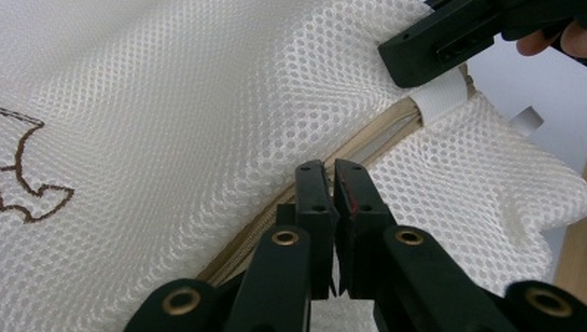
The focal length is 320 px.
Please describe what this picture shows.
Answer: Black gripper jaws are positioned over a beige zipper on white mesh fabric, while another black device and part of a hand appear at the upper right.
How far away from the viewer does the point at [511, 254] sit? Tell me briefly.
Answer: The point at [511, 254] is at a depth of 0.134 m.
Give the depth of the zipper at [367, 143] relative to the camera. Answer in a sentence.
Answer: Judging by eye, the zipper at [367, 143] is 0.134 m from the camera.
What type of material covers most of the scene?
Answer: White mesh fabric
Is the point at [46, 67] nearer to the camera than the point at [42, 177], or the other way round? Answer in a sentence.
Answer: Of the point at [42, 177] and the point at [46, 67], the one in front from the camera's view is the point at [42, 177].
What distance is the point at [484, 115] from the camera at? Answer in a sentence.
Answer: Seen from the camera, the point at [484, 115] lies at a depth of 0.171 m.
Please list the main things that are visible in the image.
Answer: Mesh fabric, a zipper, brown stitching, black grippers, and part of a hand
